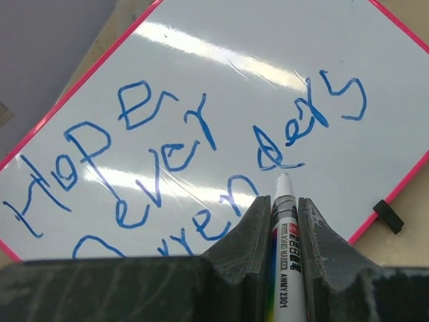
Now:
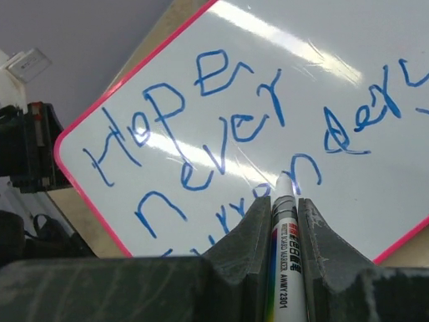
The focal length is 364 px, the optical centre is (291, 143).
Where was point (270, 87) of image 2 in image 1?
[197, 112]
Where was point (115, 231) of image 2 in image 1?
hidden
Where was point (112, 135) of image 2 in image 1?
[35, 183]
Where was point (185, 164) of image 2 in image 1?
[119, 202]
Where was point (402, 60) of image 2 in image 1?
[323, 71]
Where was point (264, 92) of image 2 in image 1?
[192, 118]
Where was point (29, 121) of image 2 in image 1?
moved
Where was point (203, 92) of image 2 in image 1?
[128, 126]
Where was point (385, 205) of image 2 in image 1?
[326, 213]
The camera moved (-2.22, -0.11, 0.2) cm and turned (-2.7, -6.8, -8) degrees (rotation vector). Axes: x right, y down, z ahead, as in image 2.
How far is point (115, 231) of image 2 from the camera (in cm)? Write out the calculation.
Match in image 1: hidden, so can't triangulate
Depth ~ 36.3 cm
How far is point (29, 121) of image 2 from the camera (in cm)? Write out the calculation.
Match in image 1: it moved, so can't triangulate
Depth ~ 38.3 cm
